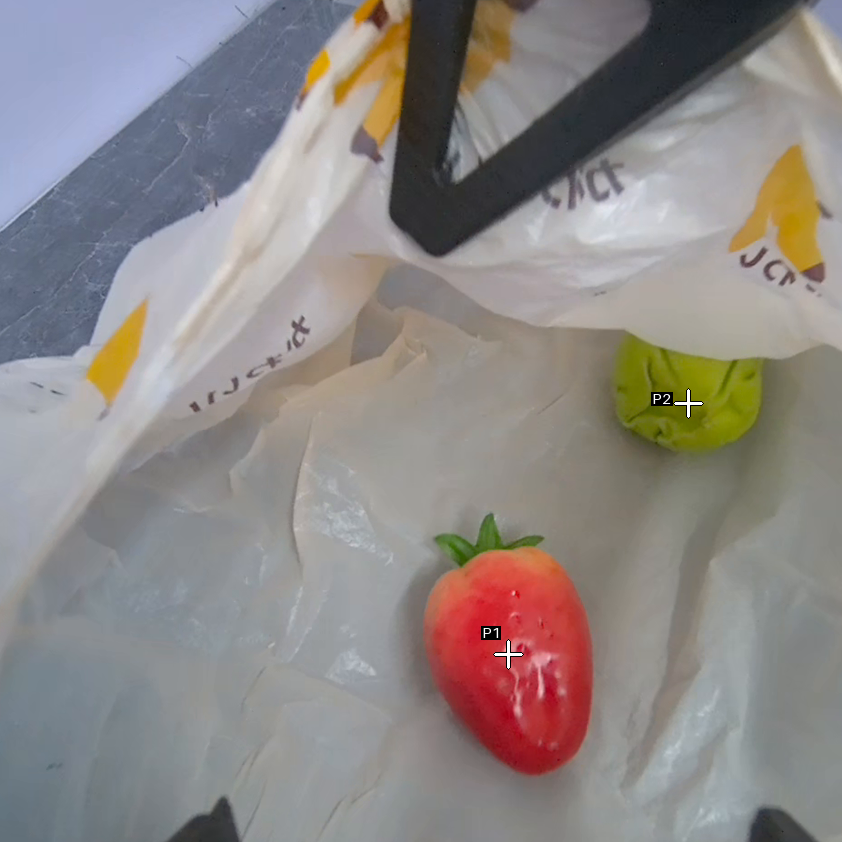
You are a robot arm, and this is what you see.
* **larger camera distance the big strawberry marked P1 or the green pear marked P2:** The green pear.
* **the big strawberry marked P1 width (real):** 0.06 m.
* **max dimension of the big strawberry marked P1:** 0.10 m.
